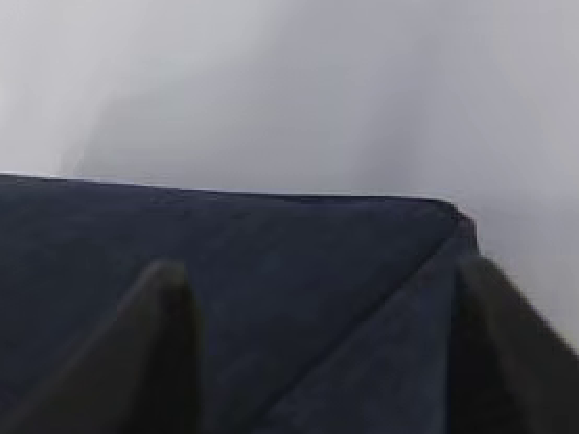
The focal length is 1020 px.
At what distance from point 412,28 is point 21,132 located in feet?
0.627

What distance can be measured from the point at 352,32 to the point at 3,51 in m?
0.189

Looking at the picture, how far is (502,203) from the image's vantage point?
0.898 ft

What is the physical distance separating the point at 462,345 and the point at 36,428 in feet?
0.136

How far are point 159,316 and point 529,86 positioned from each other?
0.192 metres

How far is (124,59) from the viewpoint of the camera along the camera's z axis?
0.389m

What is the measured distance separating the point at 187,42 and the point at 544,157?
151 mm

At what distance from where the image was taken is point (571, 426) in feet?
0.276

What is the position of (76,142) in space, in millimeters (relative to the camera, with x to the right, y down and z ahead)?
(-83, -29, 400)

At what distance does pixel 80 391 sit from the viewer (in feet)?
0.297

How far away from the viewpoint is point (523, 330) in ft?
0.326

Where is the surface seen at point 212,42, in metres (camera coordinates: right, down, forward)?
(-0.027, -0.061, 0.357)

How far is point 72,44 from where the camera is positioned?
16.16 inches

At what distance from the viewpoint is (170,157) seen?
0.365 m

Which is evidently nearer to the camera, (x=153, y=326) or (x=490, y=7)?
(x=153, y=326)

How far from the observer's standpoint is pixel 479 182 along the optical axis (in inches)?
10.99

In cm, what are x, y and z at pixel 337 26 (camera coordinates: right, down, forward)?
(1.5, -6.0, 31.9)

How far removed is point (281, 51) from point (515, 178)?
0.325ft

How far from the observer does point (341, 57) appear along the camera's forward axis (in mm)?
316
